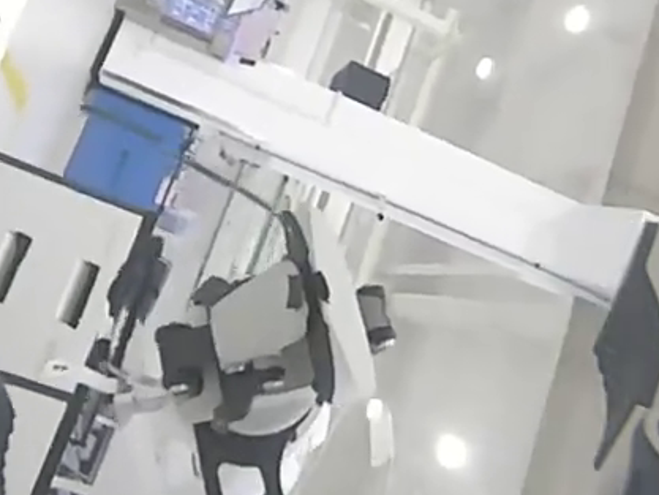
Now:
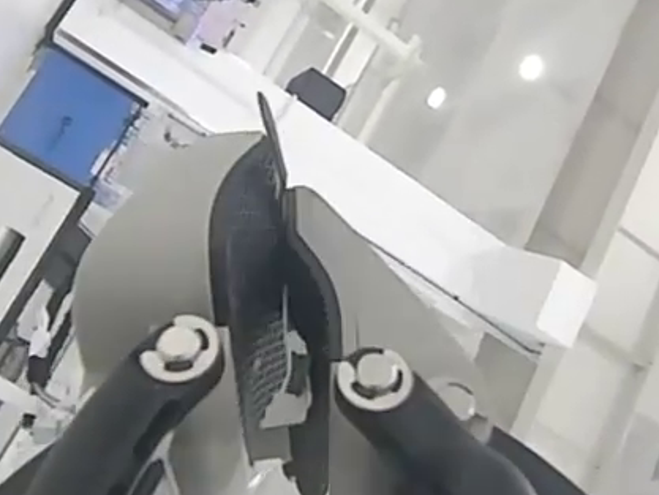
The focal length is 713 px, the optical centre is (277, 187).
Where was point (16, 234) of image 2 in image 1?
[91, 266]
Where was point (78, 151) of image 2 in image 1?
[140, 181]
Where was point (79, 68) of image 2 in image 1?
[129, 103]
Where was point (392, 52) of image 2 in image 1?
[431, 31]
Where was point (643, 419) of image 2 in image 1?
out of view
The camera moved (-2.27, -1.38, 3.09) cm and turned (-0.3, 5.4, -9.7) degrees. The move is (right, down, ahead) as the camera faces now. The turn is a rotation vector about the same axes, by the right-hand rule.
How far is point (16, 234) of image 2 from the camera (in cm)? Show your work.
Same point in image 1: (91, 266)
Lens distortion: small
Corrected for the turn = (91, 266) rotated by (0.3, -5.4, 9.7) degrees = (7, 225)
Disparity in x = 7 - 16 = -9 px, too small to triangulate
Depth by eye ≈ 121.6 cm
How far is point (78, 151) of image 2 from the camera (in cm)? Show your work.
Same point in image 1: (140, 181)
Lens distortion: small
Corrected for the turn = (140, 181) rotated by (0.3, -5.4, 9.7) degrees = (73, 148)
Disparity in x = 73 - 78 = -5 px, too small to triangulate
Depth by eye ≈ 454.6 cm
